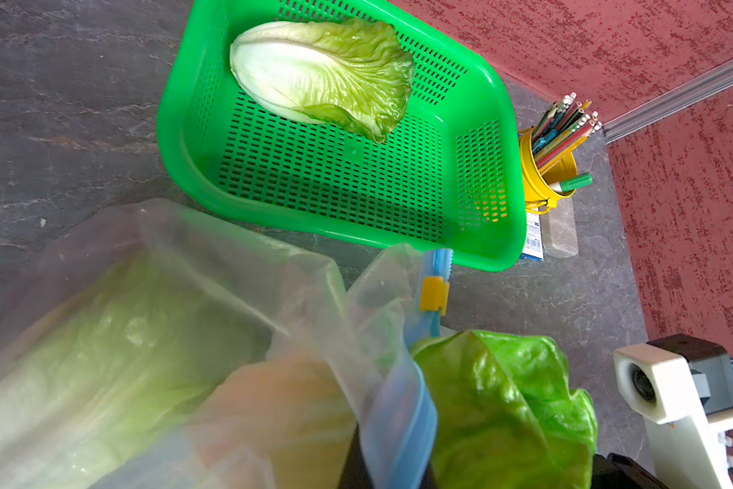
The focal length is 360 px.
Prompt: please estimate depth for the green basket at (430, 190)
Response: 19.1 in

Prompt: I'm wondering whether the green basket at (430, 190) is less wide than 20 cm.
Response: Nope

